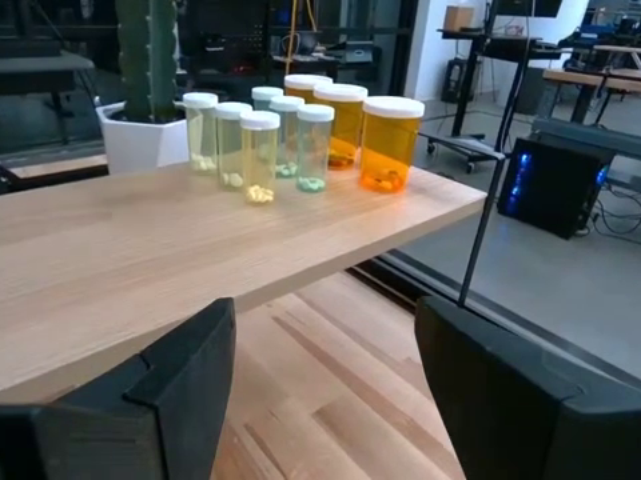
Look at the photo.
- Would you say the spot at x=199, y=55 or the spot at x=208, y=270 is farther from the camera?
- the spot at x=199, y=55
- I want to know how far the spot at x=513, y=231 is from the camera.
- approximately 262 cm
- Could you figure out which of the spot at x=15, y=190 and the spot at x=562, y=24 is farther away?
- the spot at x=562, y=24
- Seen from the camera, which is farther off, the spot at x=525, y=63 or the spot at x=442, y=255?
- the spot at x=525, y=63
